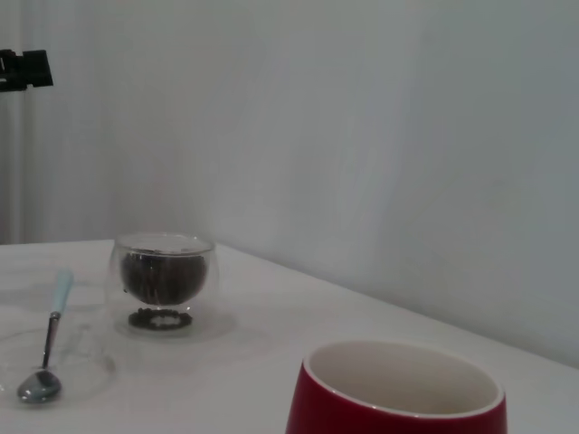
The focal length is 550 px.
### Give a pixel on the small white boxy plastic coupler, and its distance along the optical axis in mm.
Not in this picture.

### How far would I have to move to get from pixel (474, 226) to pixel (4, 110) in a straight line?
About 1318 millimeters.

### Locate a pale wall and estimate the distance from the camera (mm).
(362, 136), 638 millimeters

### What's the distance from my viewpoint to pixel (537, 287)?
About 518 millimeters.

